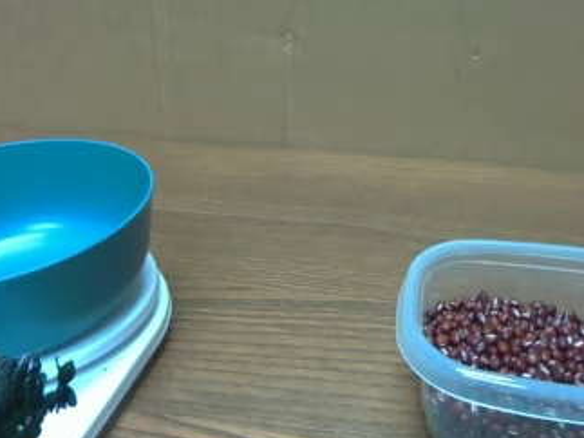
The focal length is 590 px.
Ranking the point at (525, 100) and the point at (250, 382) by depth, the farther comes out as the point at (525, 100).
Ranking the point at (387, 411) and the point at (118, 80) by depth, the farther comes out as the point at (118, 80).
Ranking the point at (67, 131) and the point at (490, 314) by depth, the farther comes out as the point at (67, 131).
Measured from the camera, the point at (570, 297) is 12.9 inches away.
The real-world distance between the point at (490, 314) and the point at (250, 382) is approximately 5.6 inches.
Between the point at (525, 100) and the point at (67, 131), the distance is 20.4 inches.
